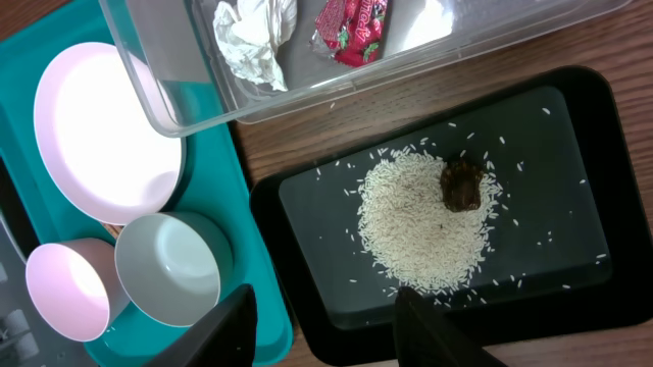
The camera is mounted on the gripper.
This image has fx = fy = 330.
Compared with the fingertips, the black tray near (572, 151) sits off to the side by 18.7 cm right.
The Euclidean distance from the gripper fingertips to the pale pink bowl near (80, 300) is 43.3 cm.
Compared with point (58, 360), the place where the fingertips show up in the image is higher.
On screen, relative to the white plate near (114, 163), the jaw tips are lower.
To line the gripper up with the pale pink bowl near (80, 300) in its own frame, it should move 29.5 cm left and 22.2 cm down.
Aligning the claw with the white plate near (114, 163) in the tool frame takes 23.1 cm left and 6.0 cm down.
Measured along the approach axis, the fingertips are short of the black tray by 16.5 cm.
